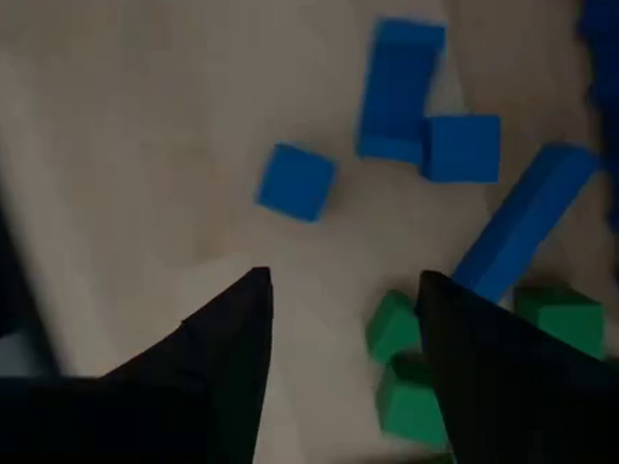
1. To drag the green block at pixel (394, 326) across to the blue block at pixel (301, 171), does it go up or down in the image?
Up.
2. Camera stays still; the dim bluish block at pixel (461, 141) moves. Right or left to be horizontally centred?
Left.
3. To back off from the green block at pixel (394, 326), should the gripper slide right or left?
Left.
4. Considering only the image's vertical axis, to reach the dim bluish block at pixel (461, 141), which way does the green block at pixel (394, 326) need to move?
Up.
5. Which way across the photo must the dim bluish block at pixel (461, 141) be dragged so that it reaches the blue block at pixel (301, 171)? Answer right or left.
Left.
